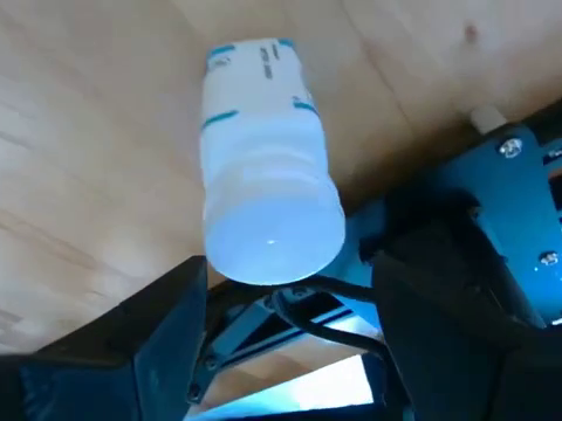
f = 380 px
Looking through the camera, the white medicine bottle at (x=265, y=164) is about 4 inches away.
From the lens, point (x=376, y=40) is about 6 inches away.
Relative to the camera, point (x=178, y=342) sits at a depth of 3 inches.
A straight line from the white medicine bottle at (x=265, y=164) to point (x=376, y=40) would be 3 inches long.
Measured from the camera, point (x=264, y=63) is 5 inches away.
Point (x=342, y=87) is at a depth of 6 inches.
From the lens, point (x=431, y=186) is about 7 inches away.
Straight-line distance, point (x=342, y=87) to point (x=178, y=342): 5 inches.
